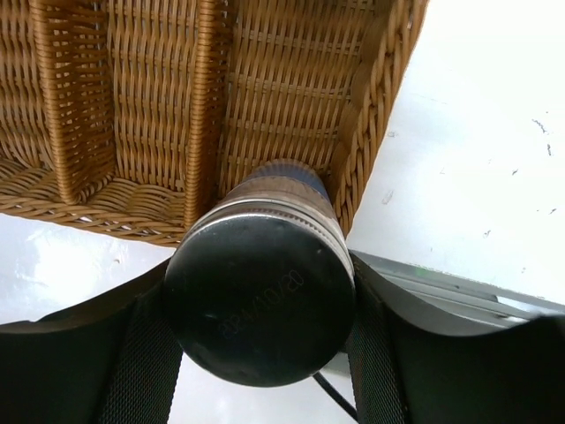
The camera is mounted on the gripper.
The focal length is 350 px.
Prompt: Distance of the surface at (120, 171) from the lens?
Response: Approximately 27.7 centimetres.

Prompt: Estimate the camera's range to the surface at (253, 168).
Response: About 26.6 centimetres from the camera.

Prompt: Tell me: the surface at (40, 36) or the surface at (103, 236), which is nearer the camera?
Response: The surface at (40, 36), it seems.

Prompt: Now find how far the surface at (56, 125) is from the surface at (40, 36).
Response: The distance is about 4.8 centimetres.

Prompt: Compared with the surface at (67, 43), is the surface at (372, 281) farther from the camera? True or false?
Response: False

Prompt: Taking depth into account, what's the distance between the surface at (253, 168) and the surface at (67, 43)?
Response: Approximately 13.8 centimetres.

